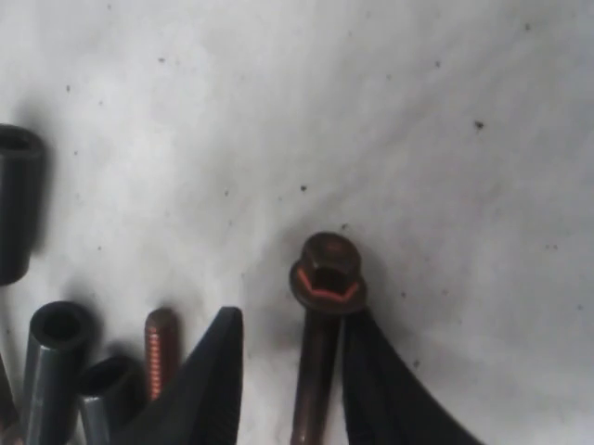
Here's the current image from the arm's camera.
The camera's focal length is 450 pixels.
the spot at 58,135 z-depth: 12.1 centimetres
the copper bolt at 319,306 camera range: 9.3 centimetres
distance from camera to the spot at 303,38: 9.8 centimetres
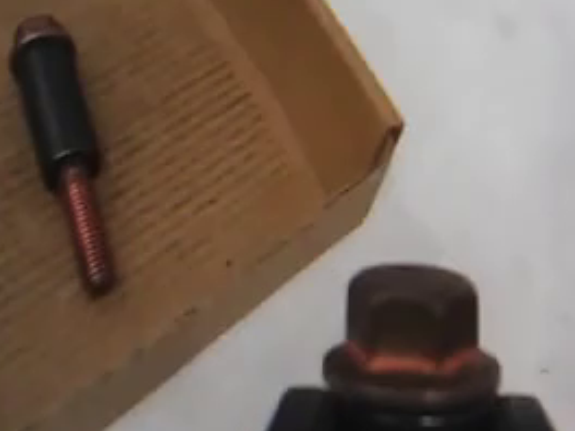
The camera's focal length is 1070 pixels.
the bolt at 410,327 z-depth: 10.7 centimetres
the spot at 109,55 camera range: 32.1 centimetres
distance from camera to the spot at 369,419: 10.3 centimetres
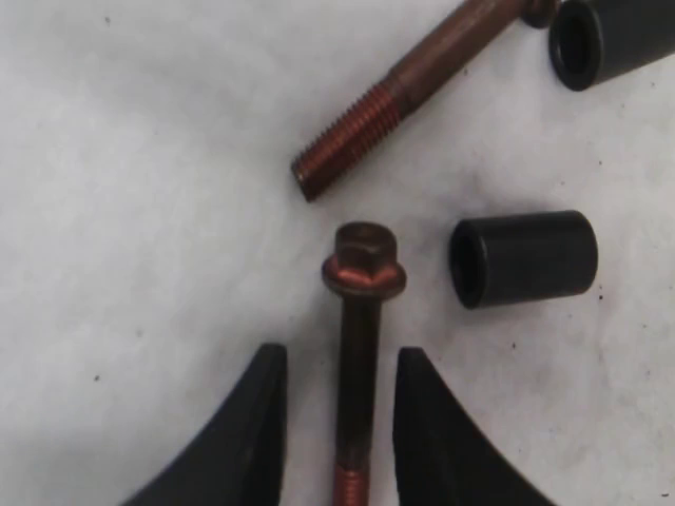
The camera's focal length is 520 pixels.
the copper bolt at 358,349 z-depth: 10.9 centimetres
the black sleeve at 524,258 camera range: 11.0 centimetres
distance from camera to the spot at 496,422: 13.8 centimetres
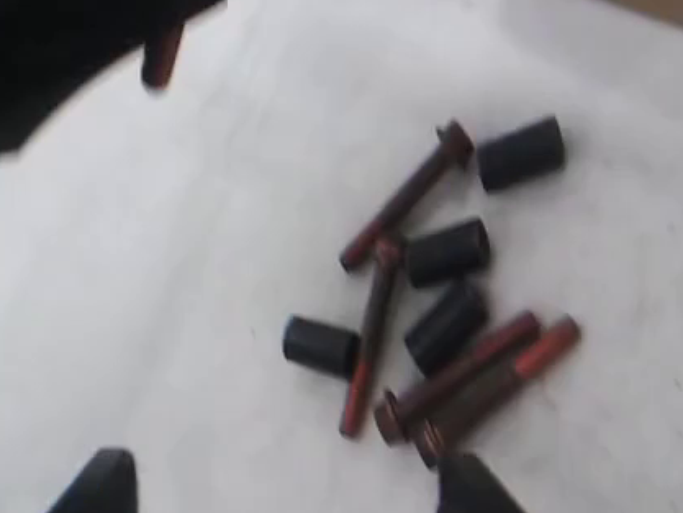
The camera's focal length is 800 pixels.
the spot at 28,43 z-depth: 19.4 centimetres
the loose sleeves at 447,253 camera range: 32.4 centimetres
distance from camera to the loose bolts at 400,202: 34.4 centimetres
